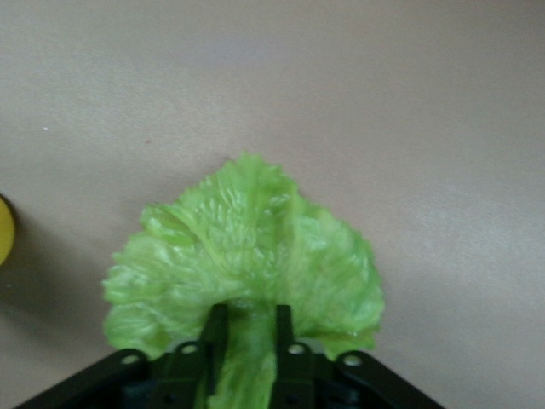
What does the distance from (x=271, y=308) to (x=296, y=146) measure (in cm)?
7.9

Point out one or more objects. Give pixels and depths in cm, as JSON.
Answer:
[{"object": "leaf", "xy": [247, 247], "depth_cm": 14.1}]

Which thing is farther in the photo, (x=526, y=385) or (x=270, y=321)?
(x=526, y=385)

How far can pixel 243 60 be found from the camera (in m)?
0.17

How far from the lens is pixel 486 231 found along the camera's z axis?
0.557 ft

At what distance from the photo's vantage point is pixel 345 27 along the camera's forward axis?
0.17 m

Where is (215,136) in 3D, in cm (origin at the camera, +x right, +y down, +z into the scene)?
(-3.0, -3.5, 16.5)

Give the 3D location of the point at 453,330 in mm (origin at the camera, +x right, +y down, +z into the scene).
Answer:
(92, 64, 169)

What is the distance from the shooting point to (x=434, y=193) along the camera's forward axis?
16.9 centimetres

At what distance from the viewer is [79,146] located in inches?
6.41

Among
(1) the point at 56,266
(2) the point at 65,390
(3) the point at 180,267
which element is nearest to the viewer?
(2) the point at 65,390

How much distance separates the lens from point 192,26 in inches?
6.50

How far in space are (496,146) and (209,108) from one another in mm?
149

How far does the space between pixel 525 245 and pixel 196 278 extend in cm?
16.7

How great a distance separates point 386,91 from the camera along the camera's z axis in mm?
168

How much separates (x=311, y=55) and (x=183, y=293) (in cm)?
13.0

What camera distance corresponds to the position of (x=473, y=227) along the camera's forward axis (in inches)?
6.67

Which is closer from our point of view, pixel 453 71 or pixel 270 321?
pixel 270 321
